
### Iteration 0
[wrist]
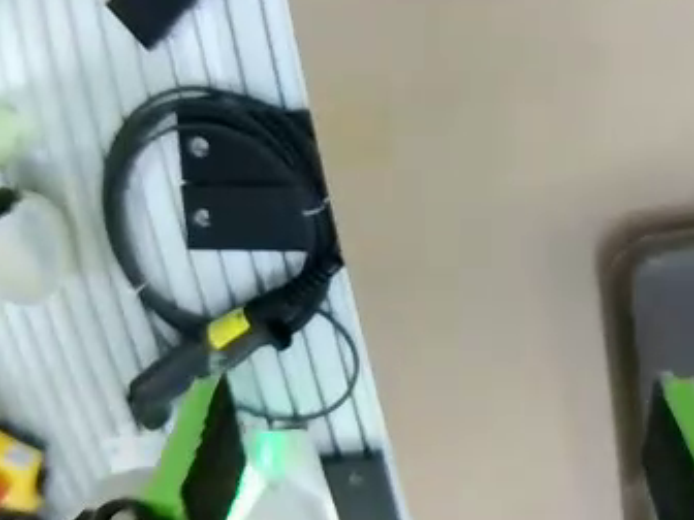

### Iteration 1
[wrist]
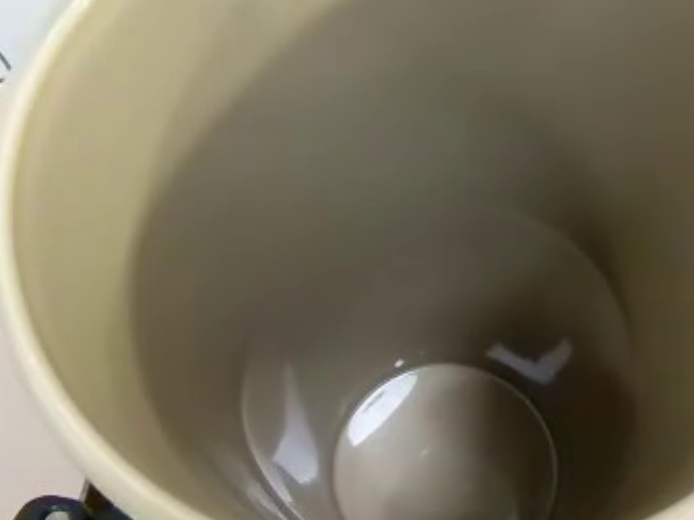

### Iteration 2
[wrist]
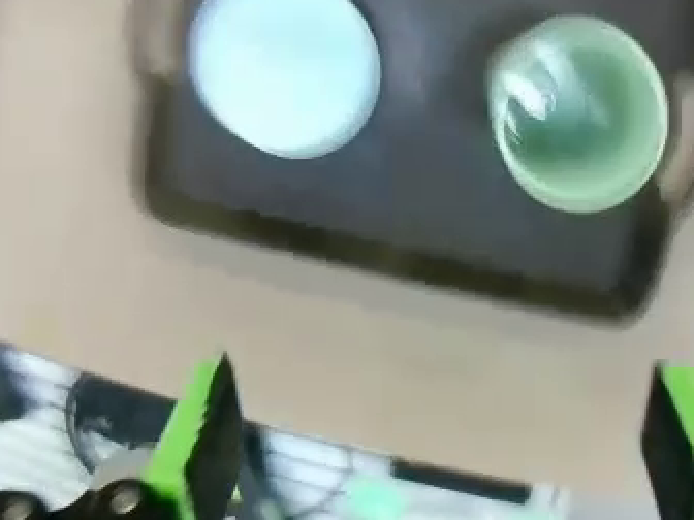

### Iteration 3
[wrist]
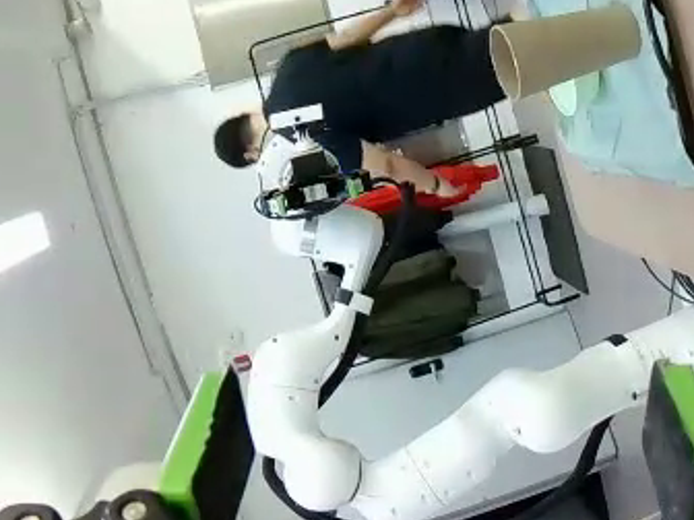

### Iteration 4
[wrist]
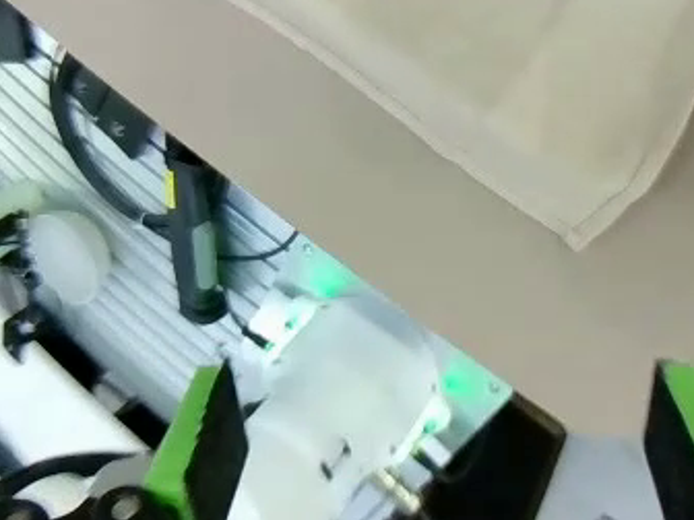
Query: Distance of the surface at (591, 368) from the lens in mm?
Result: 436 millimeters
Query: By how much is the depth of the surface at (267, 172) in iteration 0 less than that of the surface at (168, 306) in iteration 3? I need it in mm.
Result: 3807 millimeters
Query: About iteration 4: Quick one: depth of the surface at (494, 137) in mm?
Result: 369 millimeters
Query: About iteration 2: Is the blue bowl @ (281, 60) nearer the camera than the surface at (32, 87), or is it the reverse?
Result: the blue bowl @ (281, 60)
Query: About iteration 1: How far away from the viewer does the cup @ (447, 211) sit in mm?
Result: 151 millimeters
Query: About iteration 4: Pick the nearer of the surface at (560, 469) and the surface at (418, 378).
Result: the surface at (418, 378)
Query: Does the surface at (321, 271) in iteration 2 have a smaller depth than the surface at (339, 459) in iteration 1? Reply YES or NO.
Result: NO
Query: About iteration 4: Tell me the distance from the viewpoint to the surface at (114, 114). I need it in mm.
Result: 721 millimeters
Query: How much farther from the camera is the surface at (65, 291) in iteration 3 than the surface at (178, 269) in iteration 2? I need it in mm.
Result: 2828 millimeters
